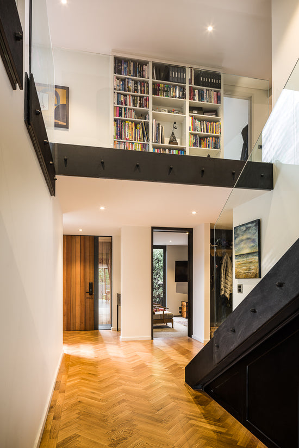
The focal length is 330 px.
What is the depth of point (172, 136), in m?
4.426
